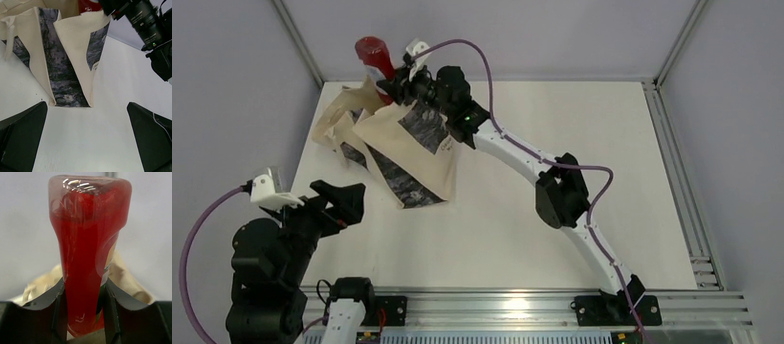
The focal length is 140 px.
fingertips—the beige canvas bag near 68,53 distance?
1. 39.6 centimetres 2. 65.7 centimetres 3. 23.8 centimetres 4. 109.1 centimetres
3.

